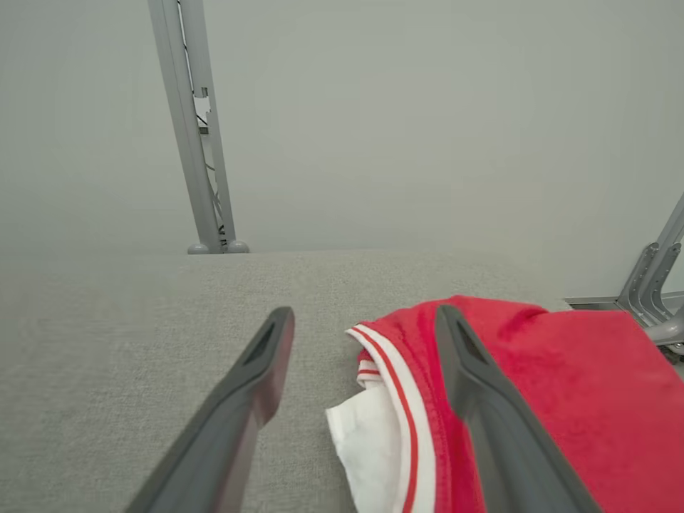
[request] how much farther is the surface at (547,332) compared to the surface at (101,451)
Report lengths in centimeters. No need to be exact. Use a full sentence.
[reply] The depth gap between the surface at (101,451) and the farther surface at (547,332) is 3 centimetres.
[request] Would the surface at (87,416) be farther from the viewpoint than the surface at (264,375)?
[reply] Yes
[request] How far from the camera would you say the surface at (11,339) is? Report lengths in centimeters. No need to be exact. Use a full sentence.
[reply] Along the camera's viewing axis, the surface at (11,339) is 26 centimetres out.
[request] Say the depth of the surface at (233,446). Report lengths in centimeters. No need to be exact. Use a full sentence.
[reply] The surface at (233,446) lies at roughly 7 centimetres from the camera.
